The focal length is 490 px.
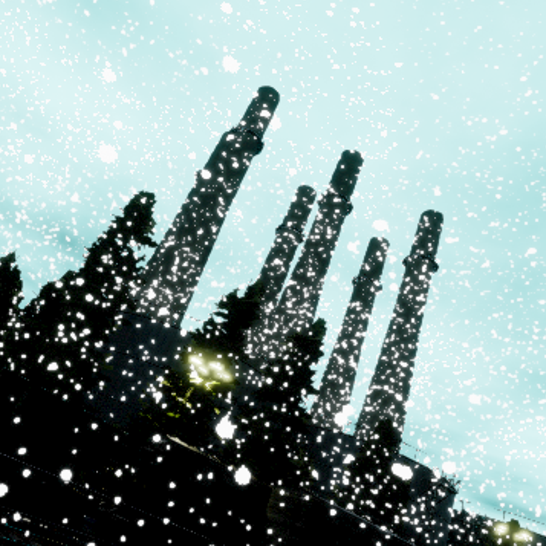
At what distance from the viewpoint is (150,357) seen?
33191mm

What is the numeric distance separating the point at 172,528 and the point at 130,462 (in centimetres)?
674

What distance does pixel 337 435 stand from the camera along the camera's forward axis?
43.7 metres

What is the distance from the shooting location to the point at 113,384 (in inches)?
1270

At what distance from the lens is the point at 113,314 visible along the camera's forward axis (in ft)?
101

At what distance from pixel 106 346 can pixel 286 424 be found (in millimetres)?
13981

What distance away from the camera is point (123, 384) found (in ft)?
106

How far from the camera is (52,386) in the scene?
1068 inches

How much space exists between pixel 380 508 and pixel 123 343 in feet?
71.9

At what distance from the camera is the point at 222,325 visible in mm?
28732

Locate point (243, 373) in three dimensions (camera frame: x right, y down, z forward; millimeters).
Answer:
(-2086, 6850, 32385)

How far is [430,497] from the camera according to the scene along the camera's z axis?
42120 mm

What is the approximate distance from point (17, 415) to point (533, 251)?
16128 millimetres

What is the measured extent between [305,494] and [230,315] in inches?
481

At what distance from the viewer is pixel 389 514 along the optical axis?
35.8m

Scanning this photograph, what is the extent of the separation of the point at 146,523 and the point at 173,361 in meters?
14.9

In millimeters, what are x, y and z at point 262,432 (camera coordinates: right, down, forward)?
(-797, 9839, 29782)

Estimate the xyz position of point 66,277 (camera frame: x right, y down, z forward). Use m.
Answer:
(-12.68, 0.40, 28.91)
